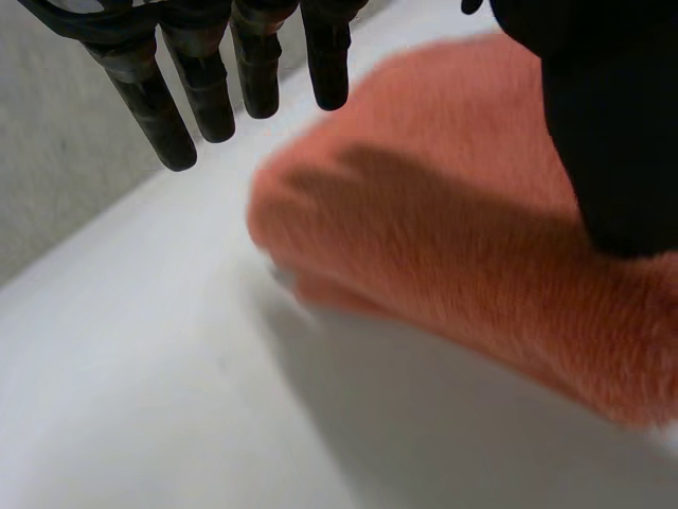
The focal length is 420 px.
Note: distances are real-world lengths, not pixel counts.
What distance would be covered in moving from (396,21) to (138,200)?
0.433m

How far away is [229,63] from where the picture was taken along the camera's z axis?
62.9 cm

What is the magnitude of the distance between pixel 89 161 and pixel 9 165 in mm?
94

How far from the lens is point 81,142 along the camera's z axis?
581 mm

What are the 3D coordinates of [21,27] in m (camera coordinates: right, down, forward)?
(-0.395, -0.286, 0.512)

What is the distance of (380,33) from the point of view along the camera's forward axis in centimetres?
57.3

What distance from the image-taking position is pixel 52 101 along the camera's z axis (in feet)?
1.806

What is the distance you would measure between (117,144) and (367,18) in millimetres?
454

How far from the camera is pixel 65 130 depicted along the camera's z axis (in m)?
0.569

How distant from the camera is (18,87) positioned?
530 millimetres

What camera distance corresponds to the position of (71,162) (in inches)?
23.01

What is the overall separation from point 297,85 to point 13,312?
450mm

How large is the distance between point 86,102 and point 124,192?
0.432ft

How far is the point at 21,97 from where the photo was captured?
21.06 inches

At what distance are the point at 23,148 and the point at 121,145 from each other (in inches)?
4.65

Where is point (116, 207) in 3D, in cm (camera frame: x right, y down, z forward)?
(-32.4, -7.3, 59.8)

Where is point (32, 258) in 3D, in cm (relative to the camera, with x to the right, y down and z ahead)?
(-45.1, 0.0, 60.3)

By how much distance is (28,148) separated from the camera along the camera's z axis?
556 millimetres
